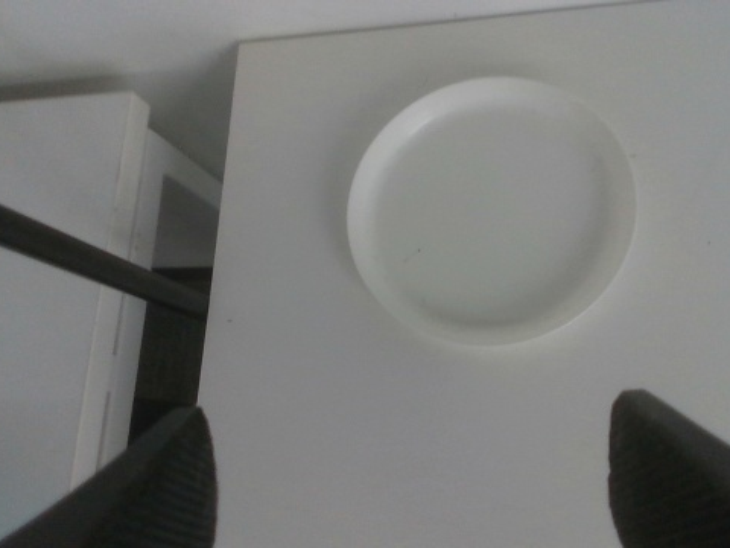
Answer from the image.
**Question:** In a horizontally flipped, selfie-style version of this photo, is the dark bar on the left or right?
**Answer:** right

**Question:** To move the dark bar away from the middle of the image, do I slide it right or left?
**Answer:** left

